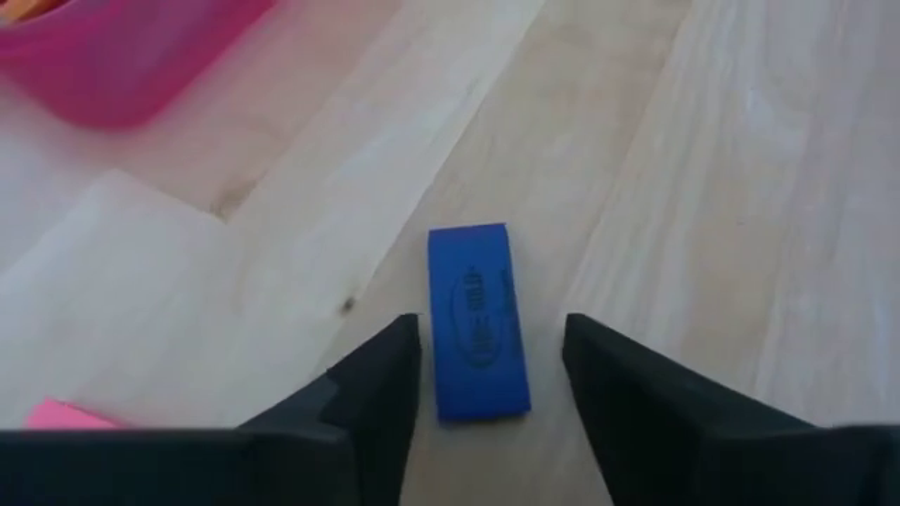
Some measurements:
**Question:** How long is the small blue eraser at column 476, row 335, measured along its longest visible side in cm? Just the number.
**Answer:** 4.3

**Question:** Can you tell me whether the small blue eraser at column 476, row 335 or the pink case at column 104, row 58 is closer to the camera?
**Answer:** small blue eraser

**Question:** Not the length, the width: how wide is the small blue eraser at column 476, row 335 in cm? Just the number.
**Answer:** 1.8

